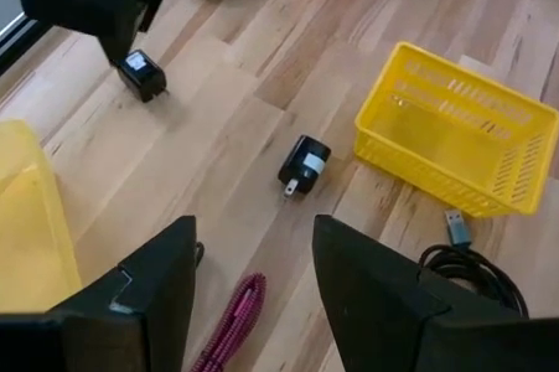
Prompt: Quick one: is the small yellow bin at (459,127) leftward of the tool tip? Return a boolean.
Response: false

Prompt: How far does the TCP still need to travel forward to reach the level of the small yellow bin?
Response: approximately 12.0 inches

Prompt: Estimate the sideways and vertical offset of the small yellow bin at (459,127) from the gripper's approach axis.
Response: 9.0 inches to the right / 1.8 inches down

